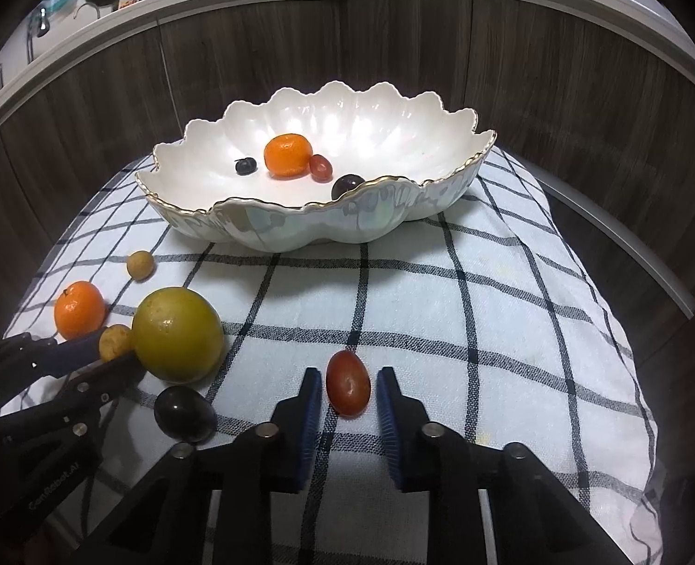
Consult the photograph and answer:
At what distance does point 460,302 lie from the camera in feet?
0.503

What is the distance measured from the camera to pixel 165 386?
0.124 metres

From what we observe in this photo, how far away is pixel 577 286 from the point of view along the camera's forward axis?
15.2cm

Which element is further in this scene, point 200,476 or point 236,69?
point 236,69

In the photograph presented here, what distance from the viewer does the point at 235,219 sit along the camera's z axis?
0.121 meters

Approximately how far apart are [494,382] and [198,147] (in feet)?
1.039

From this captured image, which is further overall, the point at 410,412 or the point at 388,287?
the point at 388,287

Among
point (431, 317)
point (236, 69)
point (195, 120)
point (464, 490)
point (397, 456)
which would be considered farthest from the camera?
point (236, 69)

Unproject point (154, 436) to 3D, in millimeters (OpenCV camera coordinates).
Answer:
(-98, 76, 105)

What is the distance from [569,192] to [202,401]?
566 mm

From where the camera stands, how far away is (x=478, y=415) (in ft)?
0.362

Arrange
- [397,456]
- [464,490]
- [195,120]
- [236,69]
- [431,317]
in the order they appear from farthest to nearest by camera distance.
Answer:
[236,69] > [195,120] > [431,317] > [397,456] > [464,490]

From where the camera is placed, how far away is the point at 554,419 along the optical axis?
0.331ft

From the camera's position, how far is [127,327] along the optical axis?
13.4 cm

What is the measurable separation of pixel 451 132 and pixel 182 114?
56.7cm

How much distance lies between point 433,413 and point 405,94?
653 mm

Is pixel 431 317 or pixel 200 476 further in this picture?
pixel 431 317

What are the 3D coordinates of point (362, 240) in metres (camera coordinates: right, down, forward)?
(0.008, -0.023, 0.158)

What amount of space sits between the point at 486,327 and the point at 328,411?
0.093 metres

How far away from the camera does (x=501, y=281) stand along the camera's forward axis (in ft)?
0.527

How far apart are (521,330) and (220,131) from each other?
1.088 feet

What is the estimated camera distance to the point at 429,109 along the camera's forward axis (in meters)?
0.250

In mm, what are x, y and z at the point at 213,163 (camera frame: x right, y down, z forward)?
(-138, -125, 256)
